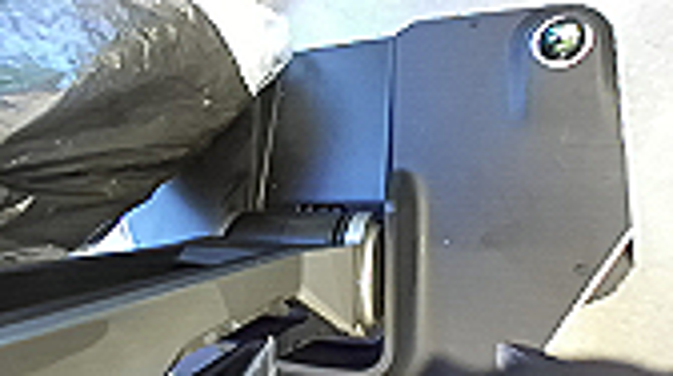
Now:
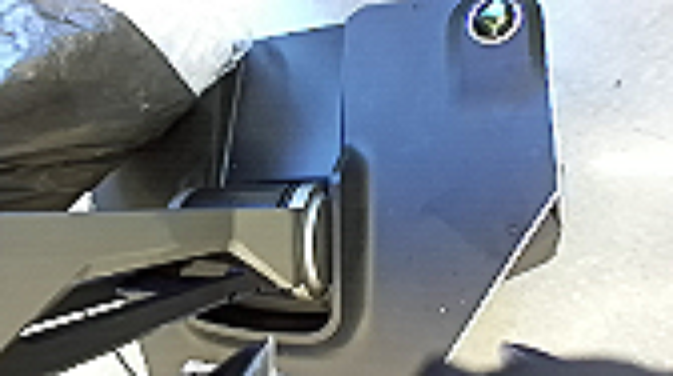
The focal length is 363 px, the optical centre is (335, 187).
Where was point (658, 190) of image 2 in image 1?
out of view
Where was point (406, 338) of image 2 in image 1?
out of view
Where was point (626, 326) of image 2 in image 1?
out of view
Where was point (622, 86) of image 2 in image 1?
out of view
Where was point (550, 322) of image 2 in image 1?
out of view
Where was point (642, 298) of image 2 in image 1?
out of view
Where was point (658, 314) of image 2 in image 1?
out of view
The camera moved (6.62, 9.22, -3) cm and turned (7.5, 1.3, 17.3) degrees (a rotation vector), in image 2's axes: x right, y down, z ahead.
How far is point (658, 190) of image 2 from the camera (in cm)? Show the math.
Match in image 1: out of view, so can't triangulate
Estimated depth ≈ 54.0 cm
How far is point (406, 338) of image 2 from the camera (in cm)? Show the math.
Match in image 1: out of view, so can't triangulate
Estimated depth ≈ 36.5 cm
